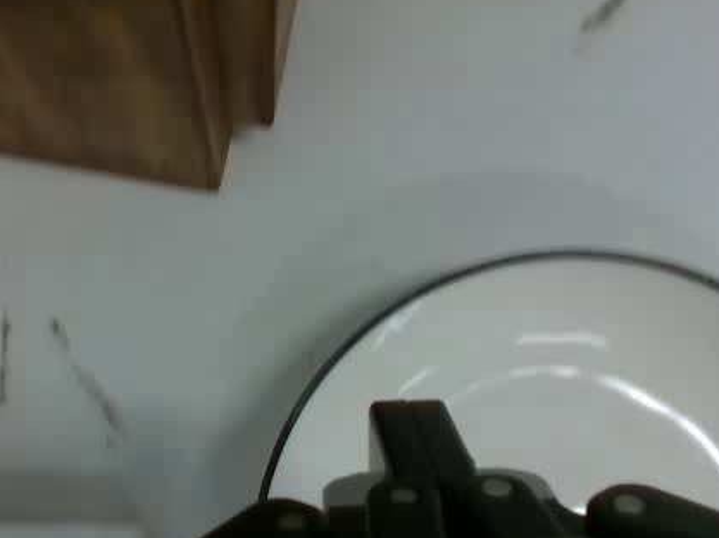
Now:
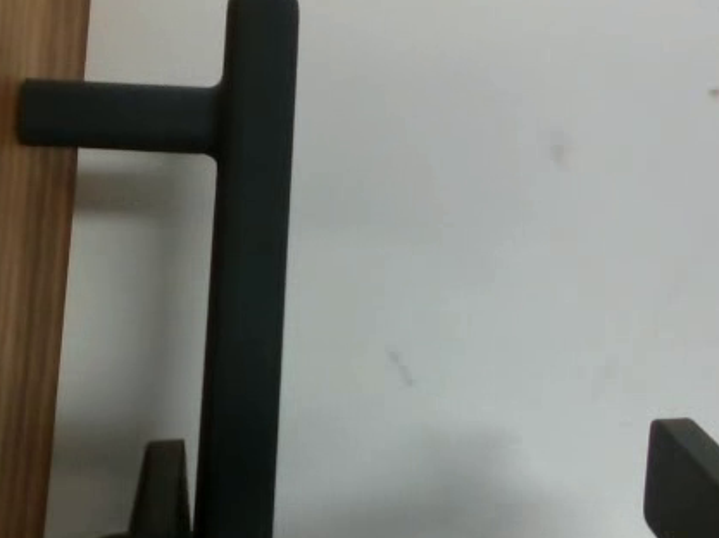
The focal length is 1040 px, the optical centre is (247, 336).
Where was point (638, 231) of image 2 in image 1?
out of view
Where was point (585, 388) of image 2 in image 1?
out of view
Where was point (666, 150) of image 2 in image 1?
out of view
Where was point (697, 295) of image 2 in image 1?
out of view
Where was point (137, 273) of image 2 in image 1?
out of view
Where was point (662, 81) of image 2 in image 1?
out of view
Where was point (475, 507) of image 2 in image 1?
out of view
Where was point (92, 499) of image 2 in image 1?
out of view
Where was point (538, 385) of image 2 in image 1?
out of view
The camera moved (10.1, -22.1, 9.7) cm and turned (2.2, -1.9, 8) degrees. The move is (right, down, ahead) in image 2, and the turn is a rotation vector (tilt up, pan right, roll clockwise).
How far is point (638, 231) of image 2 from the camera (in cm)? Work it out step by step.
Same point in image 1: out of view, so can't triangulate
Estimated depth ≈ 26.0 cm
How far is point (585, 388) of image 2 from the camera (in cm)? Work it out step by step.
Same point in image 1: out of view, so can't triangulate
Estimated depth ≈ 25.3 cm
